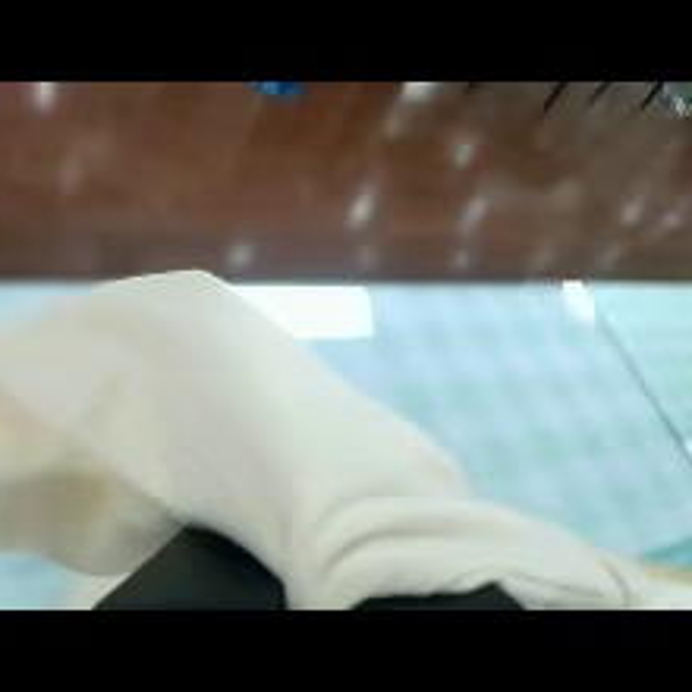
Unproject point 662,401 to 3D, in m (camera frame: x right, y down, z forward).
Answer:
(0.412, 0.072, 0.998)

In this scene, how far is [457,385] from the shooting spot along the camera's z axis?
2.707ft

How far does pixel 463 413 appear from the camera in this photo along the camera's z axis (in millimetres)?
803

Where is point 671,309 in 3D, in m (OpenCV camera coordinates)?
(0.494, -0.055, 1.166)

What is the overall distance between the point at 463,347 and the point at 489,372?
40 millimetres

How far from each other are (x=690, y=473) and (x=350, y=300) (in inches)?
18.65

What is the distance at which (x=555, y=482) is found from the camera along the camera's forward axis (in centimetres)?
80.6

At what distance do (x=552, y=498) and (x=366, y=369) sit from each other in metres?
0.236

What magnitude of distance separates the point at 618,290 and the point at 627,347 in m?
0.119

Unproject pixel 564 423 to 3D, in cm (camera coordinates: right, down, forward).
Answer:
(25.1, 8.9, 87.5)

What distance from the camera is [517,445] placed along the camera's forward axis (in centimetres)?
81.5

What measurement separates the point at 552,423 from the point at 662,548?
17.4 cm

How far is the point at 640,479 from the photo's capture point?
0.880 m

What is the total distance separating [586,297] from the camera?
3.512 feet

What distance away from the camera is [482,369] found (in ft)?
2.830

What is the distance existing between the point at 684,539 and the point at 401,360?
14.87 inches

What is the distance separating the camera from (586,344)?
3.271ft

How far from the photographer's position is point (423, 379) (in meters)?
0.805
